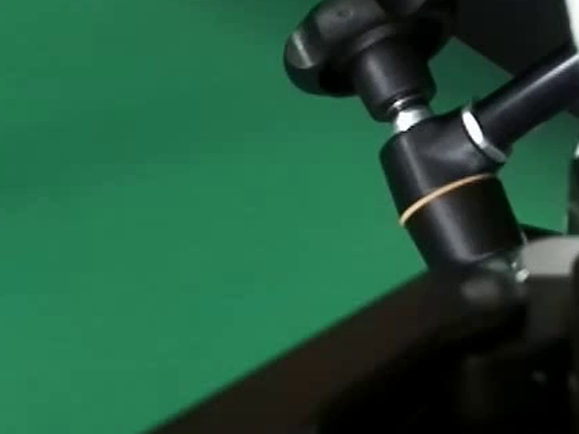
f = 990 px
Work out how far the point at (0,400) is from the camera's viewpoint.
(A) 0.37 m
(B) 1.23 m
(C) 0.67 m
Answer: C
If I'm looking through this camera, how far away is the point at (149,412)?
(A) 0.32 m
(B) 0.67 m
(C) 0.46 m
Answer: B
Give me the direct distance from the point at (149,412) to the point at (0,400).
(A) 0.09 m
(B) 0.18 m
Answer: A
